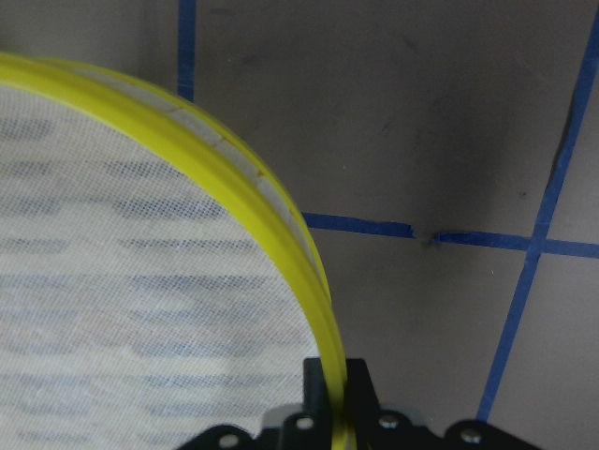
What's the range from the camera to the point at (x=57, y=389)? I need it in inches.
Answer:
6.7 inches.
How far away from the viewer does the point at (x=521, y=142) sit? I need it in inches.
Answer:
10.6 inches.
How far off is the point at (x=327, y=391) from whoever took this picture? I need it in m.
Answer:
0.135 meters.
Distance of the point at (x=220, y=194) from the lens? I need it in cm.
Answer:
11.6 centimeters.
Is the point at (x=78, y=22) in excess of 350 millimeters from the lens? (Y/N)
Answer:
N.
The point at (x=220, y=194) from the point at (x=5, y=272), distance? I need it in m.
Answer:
0.097 meters.
